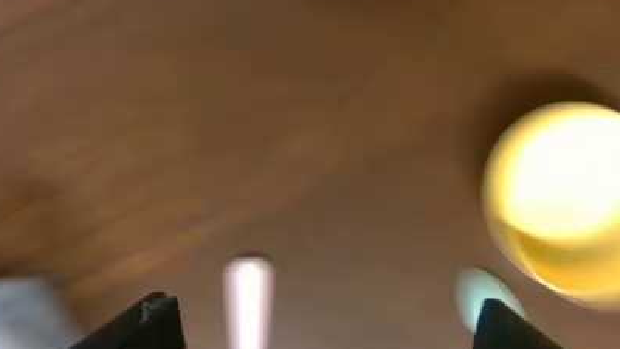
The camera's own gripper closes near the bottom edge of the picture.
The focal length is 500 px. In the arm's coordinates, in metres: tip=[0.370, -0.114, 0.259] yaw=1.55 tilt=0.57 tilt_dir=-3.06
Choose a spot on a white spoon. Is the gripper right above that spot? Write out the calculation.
White spoon: pixel (248, 272)
Going straight down, the gripper lands at: (346, 254)
Error right in the picture ≈ -0.070 m
Error up in the picture ≈ -0.014 m
Picture right, in the arm's axes = (cos(yaw), sin(yaw)) = (cos(1.55), sin(1.55)) = (0.021, 1.000)
Picture up, in the arm's axes = (-sin(yaw), cos(yaw)) = (-1.000, 0.021)
Move = error right × picture right + error up × picture up = -0.070 × (0.021, 1.000) + (-0.014) × (-1.000, 0.021) = (0.013, -0.070) m
Target = tip + move = (0.370, -0.114) + (0.013, -0.070) = (0.383, -0.184) m
Distance to move = √(0.013² + (-0.070)²) = 0.071 m
Lined up (within 0.02 m)? 0.071 ≥ 0.02, so no
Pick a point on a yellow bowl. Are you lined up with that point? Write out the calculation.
Yellow bowl: pixel (592, 200)
Going straight down, the gripper lands at: (346, 254)
Error right in the picture ≈ 0.174 m
Error up in the picture ≈ 0.039 m
Picture right, in the arm's axes = (cos(yaw), sin(yaw)) = (cos(1.55), sin(1.55)) = (0.021, 1.000)
Picture up, in the arm's axes = (-sin(yaw), cos(yaw)) = (-1.000, 0.021)
Move = error right × picture right + error up × picture up = 0.174 × (0.021, 1.000) + 0.039 × (-1.000, 0.021) = (-0.035, 0.175) m
Target = tip + move = (0.370, -0.114) + (-0.035, 0.175) = (0.335, 0.061) m
Distance to move = √((-0.035)² + 0.175²) = 0.178 m
Lined up (within 0.02 m)? 0.178 ≥ 0.02, so no
